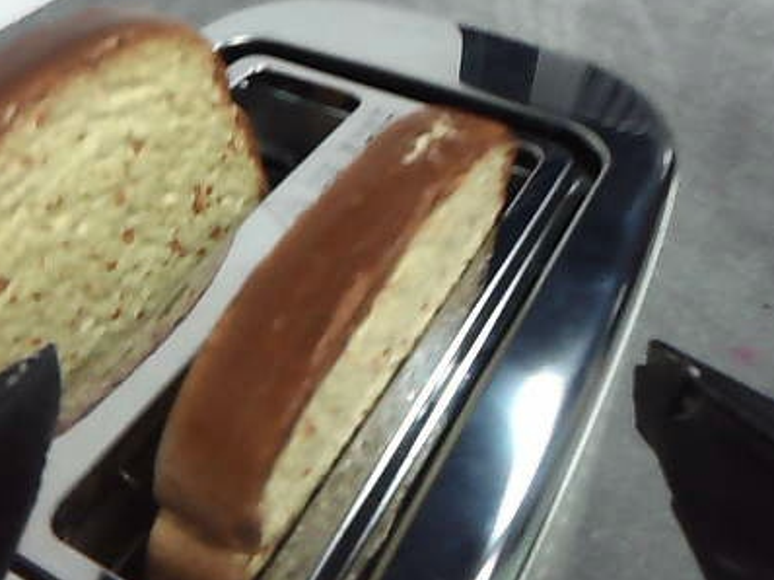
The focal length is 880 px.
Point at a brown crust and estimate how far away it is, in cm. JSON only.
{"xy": [244, 394], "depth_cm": 12.7}
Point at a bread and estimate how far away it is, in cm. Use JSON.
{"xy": [61, 205], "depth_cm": 18.5}
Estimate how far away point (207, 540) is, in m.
0.137
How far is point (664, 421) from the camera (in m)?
0.125
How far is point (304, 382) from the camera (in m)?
0.127
